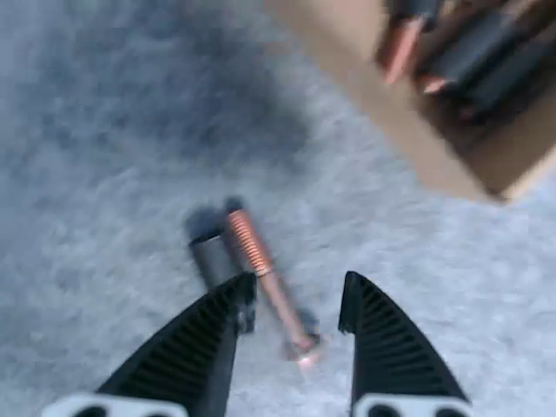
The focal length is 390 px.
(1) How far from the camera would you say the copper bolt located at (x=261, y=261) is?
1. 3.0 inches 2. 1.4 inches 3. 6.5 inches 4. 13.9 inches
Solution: 3. 6.5 inches
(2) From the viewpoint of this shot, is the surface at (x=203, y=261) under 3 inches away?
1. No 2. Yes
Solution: 1. No
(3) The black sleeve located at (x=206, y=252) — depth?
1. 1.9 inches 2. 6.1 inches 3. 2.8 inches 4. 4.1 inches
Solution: 2. 6.1 inches
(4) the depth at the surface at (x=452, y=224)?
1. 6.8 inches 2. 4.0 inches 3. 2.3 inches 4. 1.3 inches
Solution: 1. 6.8 inches
